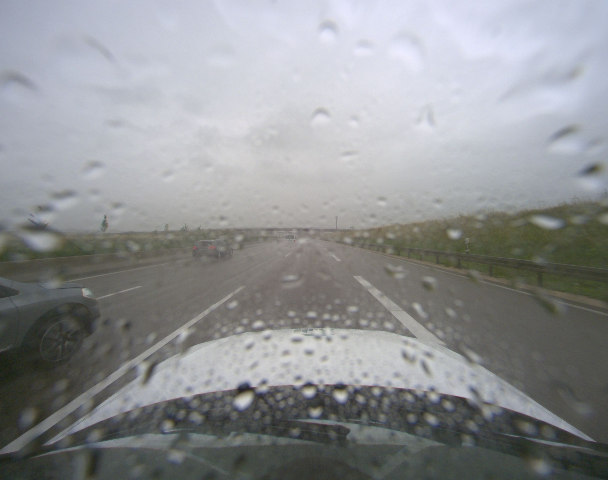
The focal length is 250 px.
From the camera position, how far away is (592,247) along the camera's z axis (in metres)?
9.30

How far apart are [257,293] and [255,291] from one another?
0.51ft

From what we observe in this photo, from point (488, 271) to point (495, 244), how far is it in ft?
15.2

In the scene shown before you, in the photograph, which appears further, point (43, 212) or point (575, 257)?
point (43, 212)

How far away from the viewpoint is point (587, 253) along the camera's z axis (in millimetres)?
9040

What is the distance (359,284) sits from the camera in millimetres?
7627

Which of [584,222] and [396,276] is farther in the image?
[584,222]

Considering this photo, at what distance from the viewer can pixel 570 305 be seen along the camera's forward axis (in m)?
5.05

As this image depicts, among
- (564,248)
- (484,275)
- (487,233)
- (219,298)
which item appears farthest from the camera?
(487,233)

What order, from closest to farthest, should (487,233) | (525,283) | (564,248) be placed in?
(525,283) → (564,248) → (487,233)

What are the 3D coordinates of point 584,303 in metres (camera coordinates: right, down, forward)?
(5.98, 1.34, 5.10)

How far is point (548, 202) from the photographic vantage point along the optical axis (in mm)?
14872

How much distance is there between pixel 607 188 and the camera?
12.0 meters

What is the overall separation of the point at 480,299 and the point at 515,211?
15542 mm

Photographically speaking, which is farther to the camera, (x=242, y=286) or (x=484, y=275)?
(x=484, y=275)

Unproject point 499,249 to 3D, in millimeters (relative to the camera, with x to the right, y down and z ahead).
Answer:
(11174, 544, 13716)

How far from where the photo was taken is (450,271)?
33.1 feet

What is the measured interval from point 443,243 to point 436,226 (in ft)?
19.0

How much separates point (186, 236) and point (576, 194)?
2726 cm

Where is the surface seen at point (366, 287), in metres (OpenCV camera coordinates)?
(1.84, 1.39, 7.22)

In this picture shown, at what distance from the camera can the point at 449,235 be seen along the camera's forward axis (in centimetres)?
2051

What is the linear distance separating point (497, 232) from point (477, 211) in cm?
499

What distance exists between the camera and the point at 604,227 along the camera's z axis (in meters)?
9.86
